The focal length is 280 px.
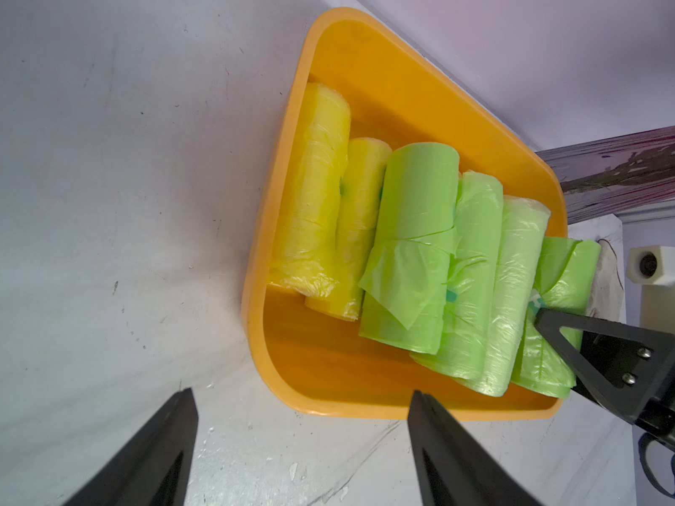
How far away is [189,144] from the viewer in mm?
190

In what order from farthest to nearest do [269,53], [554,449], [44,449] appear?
[554,449] > [269,53] > [44,449]

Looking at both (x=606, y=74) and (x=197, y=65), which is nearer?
(x=197, y=65)

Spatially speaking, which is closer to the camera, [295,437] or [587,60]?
[295,437]

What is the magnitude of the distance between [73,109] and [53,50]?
33mm

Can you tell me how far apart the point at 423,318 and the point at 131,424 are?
183mm

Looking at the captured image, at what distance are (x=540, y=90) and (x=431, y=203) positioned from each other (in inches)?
15.01

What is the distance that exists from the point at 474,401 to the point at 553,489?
319 millimetres

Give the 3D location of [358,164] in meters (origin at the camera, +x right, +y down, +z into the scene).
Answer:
(0.015, -0.063, 0.217)

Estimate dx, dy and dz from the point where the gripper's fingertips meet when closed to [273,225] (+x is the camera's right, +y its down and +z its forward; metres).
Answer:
(-0.027, -0.063, 0.052)

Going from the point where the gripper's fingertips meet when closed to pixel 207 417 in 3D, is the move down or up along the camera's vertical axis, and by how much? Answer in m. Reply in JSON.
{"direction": "down", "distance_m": 0.053}

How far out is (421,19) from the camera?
0.344m

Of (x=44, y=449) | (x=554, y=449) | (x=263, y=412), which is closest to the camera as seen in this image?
(x=44, y=449)

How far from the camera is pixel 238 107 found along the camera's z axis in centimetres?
21.3

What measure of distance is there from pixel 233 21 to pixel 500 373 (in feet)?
1.072

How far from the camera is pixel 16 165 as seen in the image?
0.459 ft

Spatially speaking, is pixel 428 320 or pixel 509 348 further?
pixel 509 348

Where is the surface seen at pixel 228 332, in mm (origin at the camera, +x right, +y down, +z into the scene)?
(-78, 53, 196)

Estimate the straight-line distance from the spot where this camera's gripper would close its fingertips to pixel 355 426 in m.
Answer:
0.179

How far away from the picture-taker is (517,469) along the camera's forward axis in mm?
378

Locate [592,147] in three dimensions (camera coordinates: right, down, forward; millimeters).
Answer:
(300, -117, 360)

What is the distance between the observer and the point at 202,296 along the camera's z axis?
188mm

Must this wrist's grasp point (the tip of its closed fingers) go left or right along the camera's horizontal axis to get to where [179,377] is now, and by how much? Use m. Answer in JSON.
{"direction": "left", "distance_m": 0.095}

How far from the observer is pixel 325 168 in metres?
0.189

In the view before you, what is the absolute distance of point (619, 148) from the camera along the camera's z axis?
342 mm

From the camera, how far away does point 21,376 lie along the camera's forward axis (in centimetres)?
13.5

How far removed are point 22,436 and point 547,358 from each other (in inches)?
14.01
